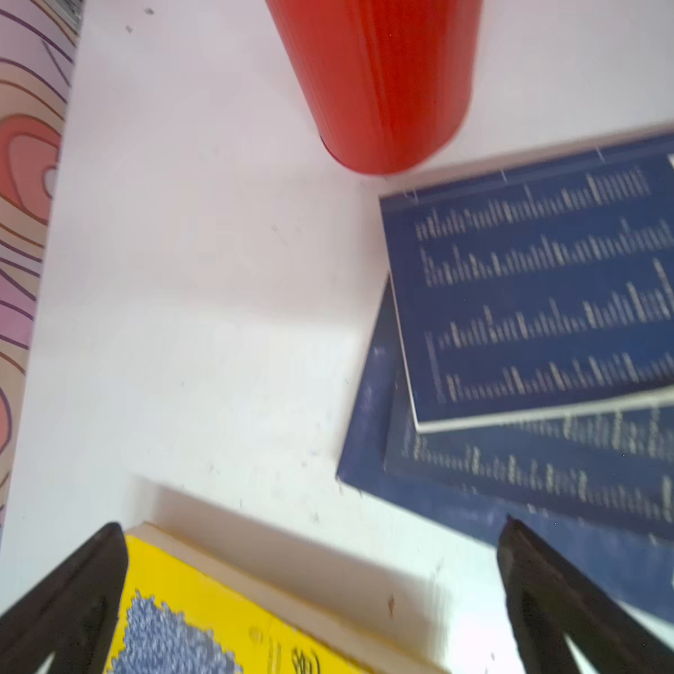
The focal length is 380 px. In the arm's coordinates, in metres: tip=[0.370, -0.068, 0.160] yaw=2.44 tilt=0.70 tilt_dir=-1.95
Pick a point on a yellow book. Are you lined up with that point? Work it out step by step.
Yellow book: at (191, 625)
Where the gripper would land, going straight down: (367, 466)
Error right in the image ≈ -0.103 m
Error up in the image ≈ -0.086 m
Image right, in the arm's axes = (cos(yaw), sin(yaw)) = (cos(2.44), sin(2.44)) = (-0.764, 0.645)
Image up, in the arm's axes = (-sin(yaw), cos(yaw)) = (-0.645, -0.764)
Move = error right * image right + error up * image up = -0.103 * (-0.764, 0.645) + (-0.086) * (-0.645, -0.764) = (0.134, -0.001) m
New position = tip + move = (0.370, -0.068) + (0.134, -0.001) = (0.504, -0.069) m
Length of the move = sqrt(0.134^2 + (-0.001)^2) = 0.134 m
Lined up (within 0.02 m)? 0.134 >= 0.02, so no
